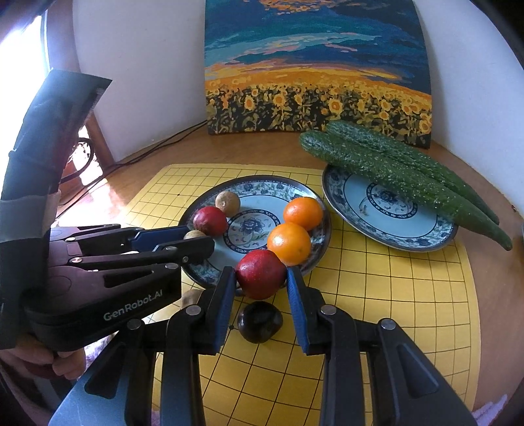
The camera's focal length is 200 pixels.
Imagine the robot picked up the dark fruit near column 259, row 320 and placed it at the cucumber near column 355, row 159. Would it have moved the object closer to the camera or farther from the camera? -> Farther.
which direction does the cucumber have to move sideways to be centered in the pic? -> Left.
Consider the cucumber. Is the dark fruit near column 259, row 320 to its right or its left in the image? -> Left.
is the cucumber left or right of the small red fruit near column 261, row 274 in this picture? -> Right.
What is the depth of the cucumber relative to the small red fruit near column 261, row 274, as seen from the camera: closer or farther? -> Farther.
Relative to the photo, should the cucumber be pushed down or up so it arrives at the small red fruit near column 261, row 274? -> Down.
